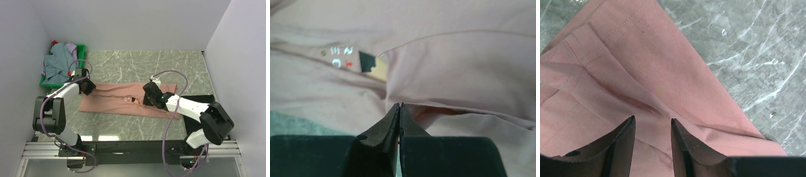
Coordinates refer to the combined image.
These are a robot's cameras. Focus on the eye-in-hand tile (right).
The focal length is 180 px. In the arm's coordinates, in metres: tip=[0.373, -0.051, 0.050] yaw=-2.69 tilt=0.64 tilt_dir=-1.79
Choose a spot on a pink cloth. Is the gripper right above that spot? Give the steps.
Pink cloth: at (651, 58)
Going straight down, the gripper lands at: (640, 106)
Gap right in the image ≈ 0.014 m
Gap up in the image ≈ 0.045 m
Image right, in the arm's axes = (cos(yaw), sin(yaw)) = (cos(-2.69), sin(-2.69)) = (-0.900, -0.436)
Image up, in the arm's axes = (-sin(yaw), cos(yaw)) = (0.436, -0.900)
Move = gap right * image right + gap up * image up = 0.014 * (-0.900, -0.436) + 0.045 * (0.436, -0.900) = (0.007, -0.047) m
Goal = tip + move = (0.373, -0.051) + (0.007, -0.047) = (0.380, -0.098) m
Distance to move = sqrt(0.007^2 + (-0.047)^2) = 0.048 m
Lined up (within 0.02 m)? 0.048 >= 0.02, so no
